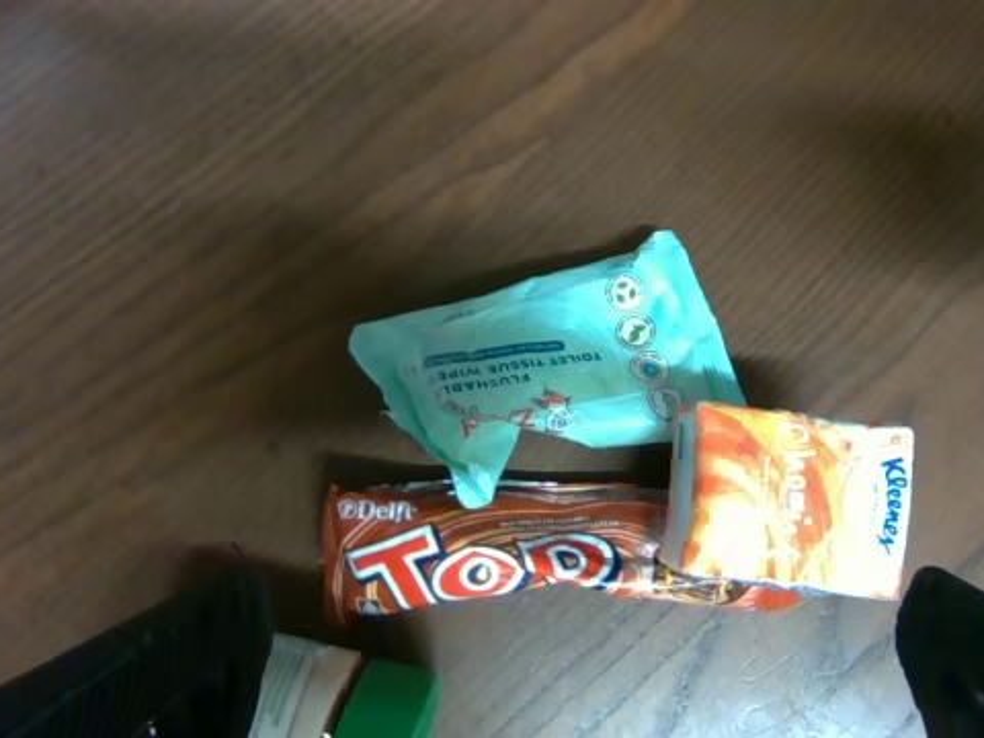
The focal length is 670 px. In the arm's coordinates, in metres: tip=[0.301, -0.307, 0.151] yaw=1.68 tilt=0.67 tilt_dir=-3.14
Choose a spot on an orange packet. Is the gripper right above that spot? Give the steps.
Orange packet: at (790, 480)
Going straight down, the gripper lands at: (543, 551)
Error right in the picture: about 0.072 m
Error up in the picture: about 0.022 m
Picture right, in the arm's axes = (cos(yaw), sin(yaw)) = (cos(1.68), sin(1.68)) = (-0.109, 0.994)
Picture up, in the arm's axes = (-sin(yaw), cos(yaw)) = (-0.994, -0.109)
Move = error right * picture right + error up * picture up = 0.072 * (-0.109, 0.994) + 0.022 * (-0.994, -0.109) = (-0.030, 0.069) m
Goal = tip + move = (0.301, -0.307) + (-0.030, 0.069) = (0.271, -0.238) m
Length of the move = sqrt((-0.030)^2 + 0.069^2) = 0.075 m
Lined up (within 0.02 m)? 0.075 >= 0.02, so no
